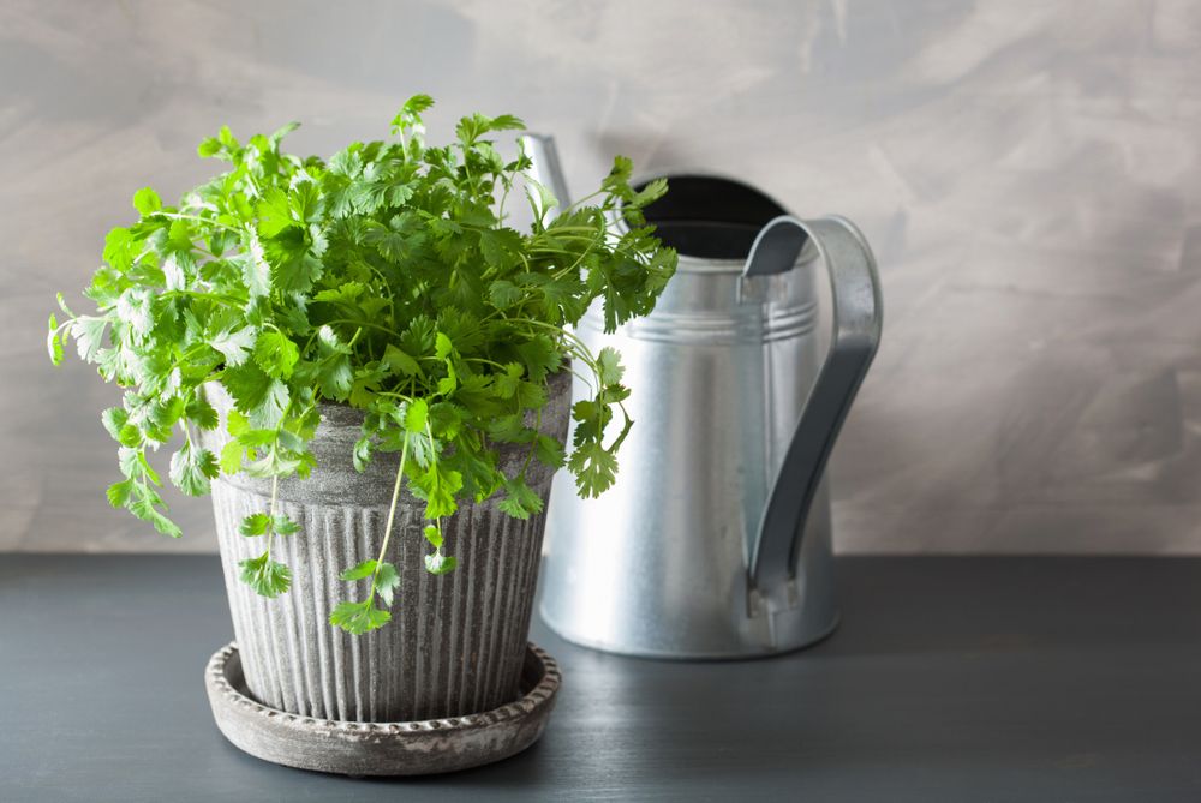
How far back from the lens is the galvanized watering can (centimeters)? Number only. 96.0
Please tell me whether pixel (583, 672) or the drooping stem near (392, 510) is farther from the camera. pixel (583, 672)
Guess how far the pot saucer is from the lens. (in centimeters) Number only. 81.5
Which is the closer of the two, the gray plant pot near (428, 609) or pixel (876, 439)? gray plant pot near (428, 609)
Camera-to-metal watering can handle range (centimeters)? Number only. 87.8
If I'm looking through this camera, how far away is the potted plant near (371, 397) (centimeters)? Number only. 77.1
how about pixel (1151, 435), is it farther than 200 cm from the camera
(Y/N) N
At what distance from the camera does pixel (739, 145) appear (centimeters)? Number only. 108.8
